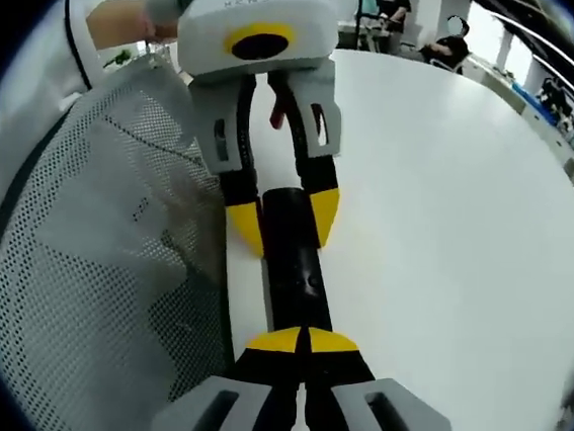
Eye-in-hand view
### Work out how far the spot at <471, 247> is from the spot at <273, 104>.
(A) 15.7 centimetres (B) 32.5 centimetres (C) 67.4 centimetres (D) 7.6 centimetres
(B) 32.5 centimetres

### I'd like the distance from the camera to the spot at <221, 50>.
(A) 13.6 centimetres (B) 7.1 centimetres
(B) 7.1 centimetres

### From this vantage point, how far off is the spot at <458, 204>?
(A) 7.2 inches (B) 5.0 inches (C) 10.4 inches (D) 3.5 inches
(A) 7.2 inches

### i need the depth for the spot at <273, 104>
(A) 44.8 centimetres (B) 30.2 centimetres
(B) 30.2 centimetres

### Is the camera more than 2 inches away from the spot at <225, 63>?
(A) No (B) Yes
(B) Yes

